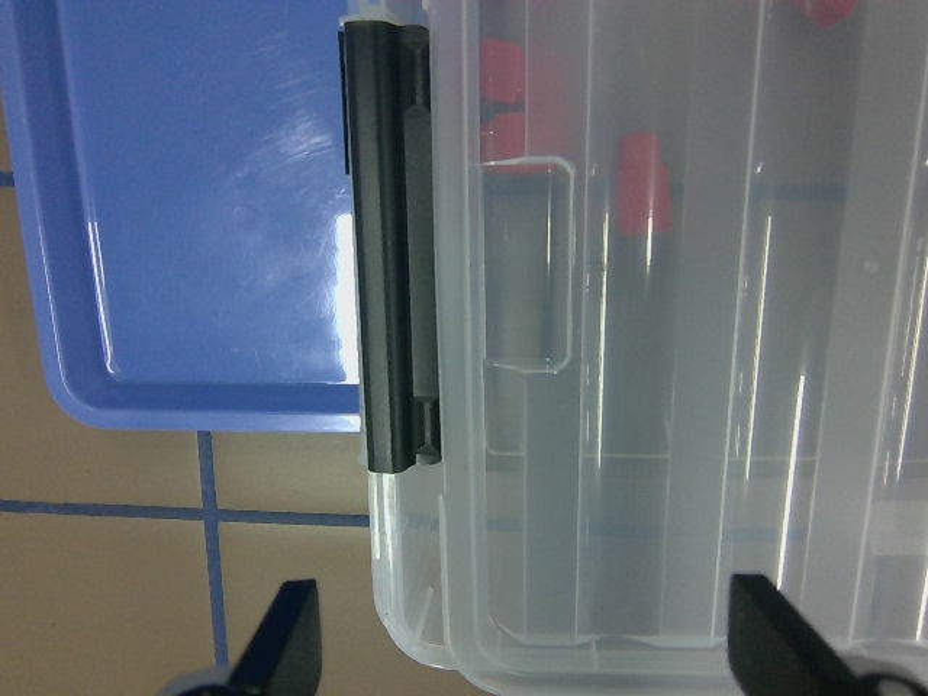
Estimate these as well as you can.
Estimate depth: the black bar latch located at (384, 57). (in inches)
9.6 inches
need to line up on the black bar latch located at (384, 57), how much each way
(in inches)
1.7 inches left / 6.0 inches up
